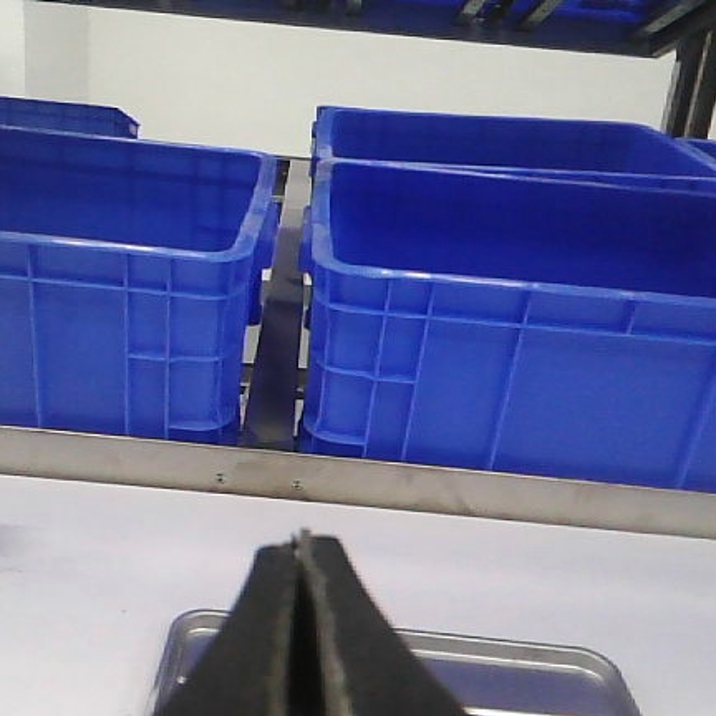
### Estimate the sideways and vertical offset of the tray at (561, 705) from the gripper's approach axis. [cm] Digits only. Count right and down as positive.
(+13.1, +22.3)

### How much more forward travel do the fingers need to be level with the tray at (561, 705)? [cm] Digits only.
22.7

